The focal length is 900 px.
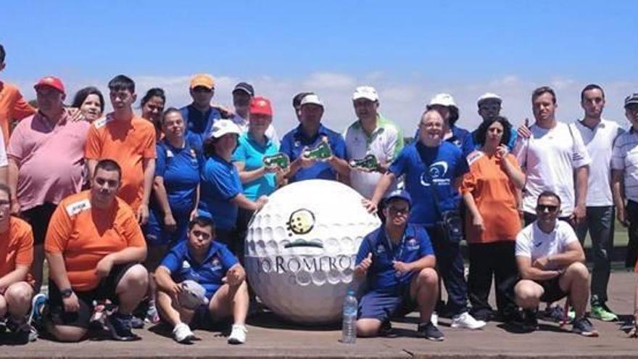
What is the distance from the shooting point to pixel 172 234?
8664 millimetres

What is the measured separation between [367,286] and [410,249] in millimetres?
543

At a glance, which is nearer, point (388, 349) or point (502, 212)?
point (388, 349)

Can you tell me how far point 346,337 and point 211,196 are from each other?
1990 mm

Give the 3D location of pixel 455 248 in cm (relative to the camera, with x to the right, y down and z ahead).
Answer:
(133, 67, 881)

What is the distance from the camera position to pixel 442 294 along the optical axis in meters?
10.9

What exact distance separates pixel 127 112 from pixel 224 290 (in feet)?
6.16

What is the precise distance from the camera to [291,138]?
30.0ft

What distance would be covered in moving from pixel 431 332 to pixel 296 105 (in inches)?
121

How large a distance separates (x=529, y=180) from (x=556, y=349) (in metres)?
2.22

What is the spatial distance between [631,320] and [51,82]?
615 centimetres

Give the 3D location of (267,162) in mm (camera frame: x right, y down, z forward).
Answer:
(-508, -164, 8867)

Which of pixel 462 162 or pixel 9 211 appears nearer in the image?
pixel 9 211

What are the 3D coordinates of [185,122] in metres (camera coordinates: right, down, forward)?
(-1.37, -0.59, 9.34)

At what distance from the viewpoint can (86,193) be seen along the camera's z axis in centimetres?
770

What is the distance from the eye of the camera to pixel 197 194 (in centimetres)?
875

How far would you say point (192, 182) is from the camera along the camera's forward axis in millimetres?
8672

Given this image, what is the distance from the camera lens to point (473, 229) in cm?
899

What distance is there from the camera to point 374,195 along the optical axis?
8.75 m

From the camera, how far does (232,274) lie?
7.81 m
